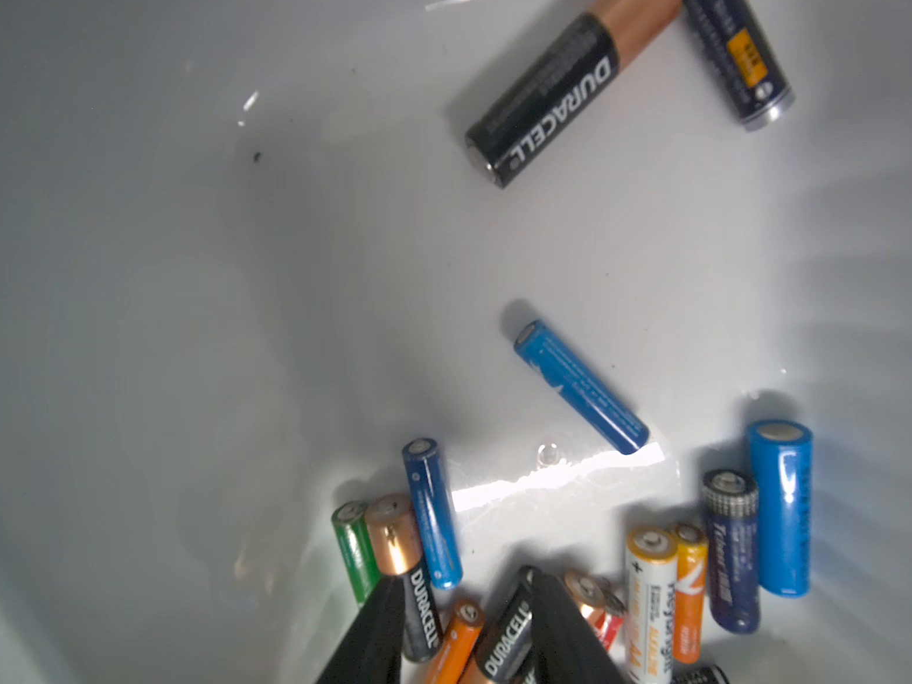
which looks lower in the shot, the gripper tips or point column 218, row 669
In the shot, point column 218, row 669 appears lower than the gripper tips.
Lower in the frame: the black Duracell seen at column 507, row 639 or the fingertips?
In the frame, the black Duracell seen at column 507, row 639 appears lower than the fingertips.
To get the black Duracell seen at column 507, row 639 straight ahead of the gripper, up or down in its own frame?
The gripper should go down.
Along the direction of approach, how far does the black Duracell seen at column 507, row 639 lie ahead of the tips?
Still 9 mm.
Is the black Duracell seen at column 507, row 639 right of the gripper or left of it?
Right for the black Duracell seen at column 507, row 639.
